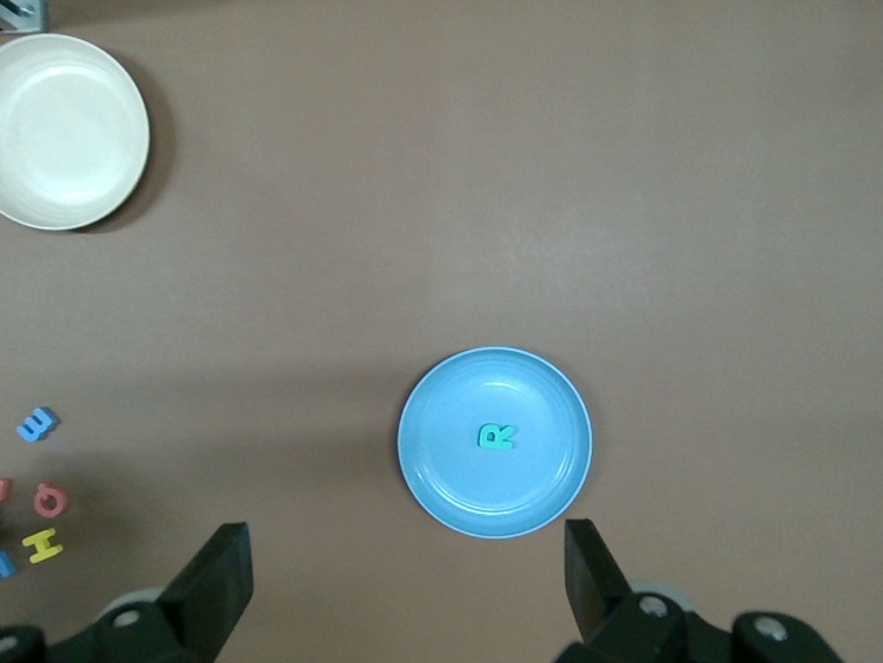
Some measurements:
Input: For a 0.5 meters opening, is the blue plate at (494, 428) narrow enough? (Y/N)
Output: Y
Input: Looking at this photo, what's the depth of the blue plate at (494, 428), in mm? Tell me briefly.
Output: The blue plate at (494, 428) has a depth from the camera of 556 millimeters.
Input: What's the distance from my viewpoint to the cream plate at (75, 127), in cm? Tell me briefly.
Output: Measured from the camera, the cream plate at (75, 127) is 56.4 centimeters away.
